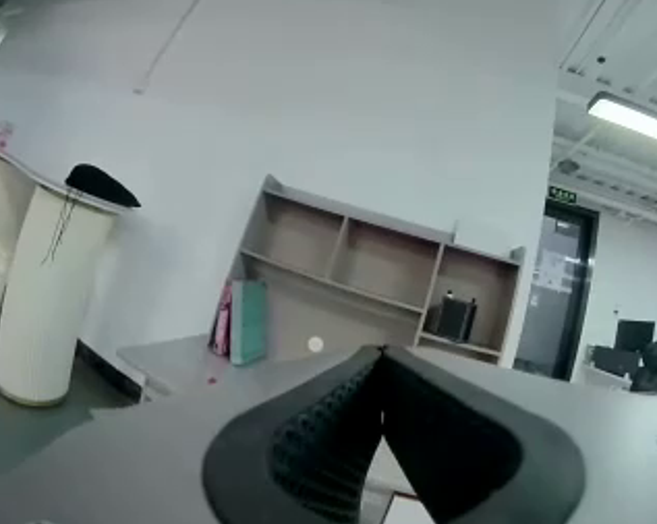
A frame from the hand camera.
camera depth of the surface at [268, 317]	113.3 centimeters
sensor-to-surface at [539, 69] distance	98.3 centimeters
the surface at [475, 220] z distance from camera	100.6 centimeters
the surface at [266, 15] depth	128.0 centimeters
